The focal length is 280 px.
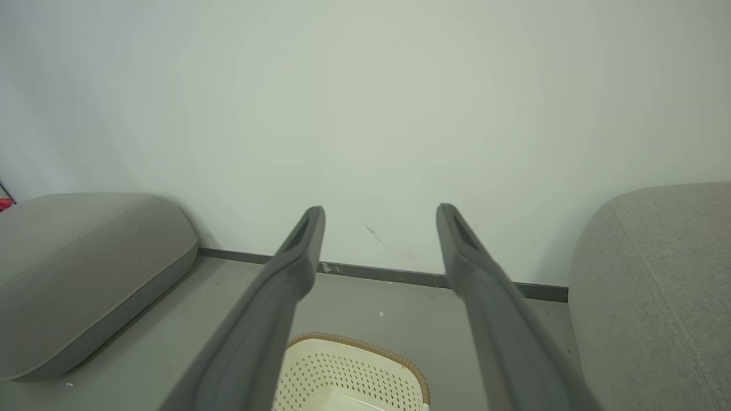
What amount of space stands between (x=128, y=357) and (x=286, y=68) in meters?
0.854

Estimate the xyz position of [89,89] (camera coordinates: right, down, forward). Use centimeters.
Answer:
(-90.8, -37.5, 88.1)

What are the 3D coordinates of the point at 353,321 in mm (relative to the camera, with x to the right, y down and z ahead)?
(-28, 297, 701)

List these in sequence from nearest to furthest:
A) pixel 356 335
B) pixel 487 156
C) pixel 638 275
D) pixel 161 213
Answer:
pixel 638 275, pixel 487 156, pixel 356 335, pixel 161 213

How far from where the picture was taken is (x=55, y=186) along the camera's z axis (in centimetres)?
138.5

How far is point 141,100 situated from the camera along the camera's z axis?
0.802 metres

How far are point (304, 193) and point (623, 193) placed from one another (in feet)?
2.100

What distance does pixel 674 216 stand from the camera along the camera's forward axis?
0.307m

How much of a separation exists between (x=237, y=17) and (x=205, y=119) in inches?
11.57

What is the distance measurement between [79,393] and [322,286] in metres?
0.648

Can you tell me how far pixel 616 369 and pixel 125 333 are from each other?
1132 mm

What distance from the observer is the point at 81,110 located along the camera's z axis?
3.197ft

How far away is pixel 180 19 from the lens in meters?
0.603

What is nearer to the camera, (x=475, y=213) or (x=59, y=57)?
(x=475, y=213)

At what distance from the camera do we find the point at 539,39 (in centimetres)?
38.8

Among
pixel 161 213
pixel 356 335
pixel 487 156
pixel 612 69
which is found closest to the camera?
pixel 612 69

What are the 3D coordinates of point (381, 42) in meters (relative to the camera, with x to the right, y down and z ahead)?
(0.028, -0.273, 0.475)

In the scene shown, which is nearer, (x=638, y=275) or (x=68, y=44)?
(x=638, y=275)

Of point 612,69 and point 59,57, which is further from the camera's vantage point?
point 59,57

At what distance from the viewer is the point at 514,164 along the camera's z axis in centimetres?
49.3

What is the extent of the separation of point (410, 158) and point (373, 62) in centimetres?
19.1

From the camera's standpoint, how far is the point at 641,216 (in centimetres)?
33.6

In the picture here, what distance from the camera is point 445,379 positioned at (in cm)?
52.7
